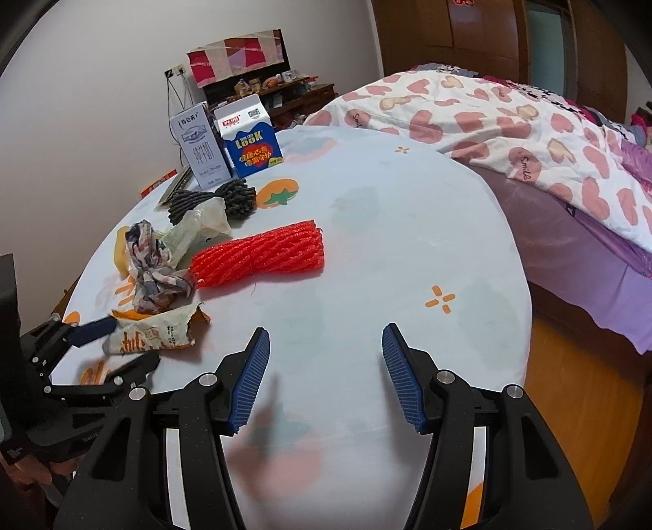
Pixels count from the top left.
Check: the spot at column 338, row 348 nearer than 0.08 meters to camera? True or false?
Answer: False
Which one is more distant from the lens: the desk at pixel column 407, row 228 or the spot at column 127, row 191?
Answer: spot at column 127, row 191
Range to the spot at column 194, row 321? Report lengths in meters. A rough figure will do. Just the number.
Answer: 0.18
I want the one farther from the camera, the spot at column 503, row 104 or the spot at column 269, row 190.
Answer: spot at column 503, row 104
What's the straight distance from the desk at pixel column 407, row 228 over to the spot at column 127, row 191? Report lengths in meters. A rough figure will do. Just the number.
Answer: 2.17
